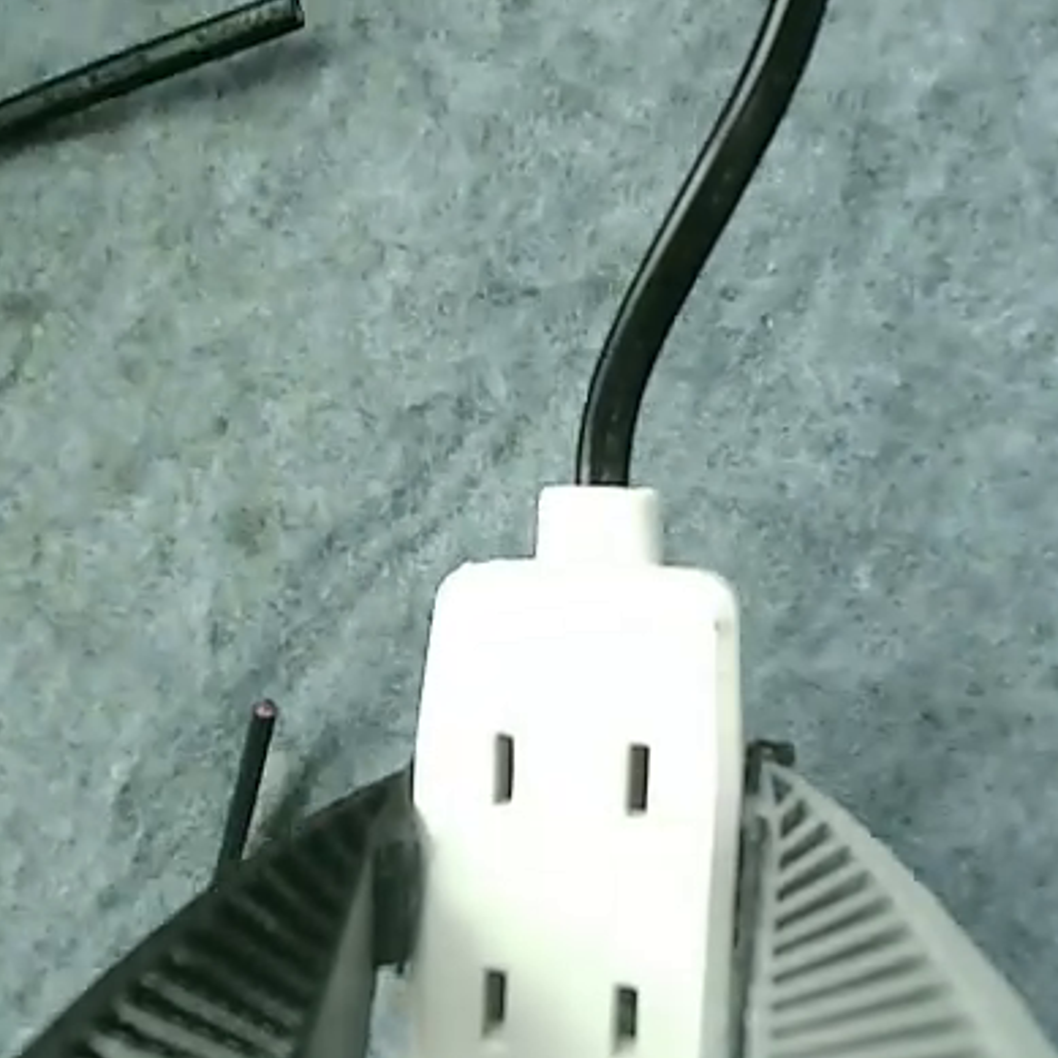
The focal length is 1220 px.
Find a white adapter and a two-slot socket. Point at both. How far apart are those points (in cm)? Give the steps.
White adapter: at (577, 768), depth ≈ 11.5 cm
Two-slot socket: at (507, 741), depth ≈ 11.9 cm
Offset across the image ≈ 0.7 cm
Depth offset = 11.9 - 11.5 = 0.4 cm
Distance = sqrt(offset across the image^2 + depth offset^2) = sqrt(0.7^2 + 0.4^2) = 0.8 cm
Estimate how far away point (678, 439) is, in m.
0.164
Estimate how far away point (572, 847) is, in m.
0.114
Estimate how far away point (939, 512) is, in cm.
15.8
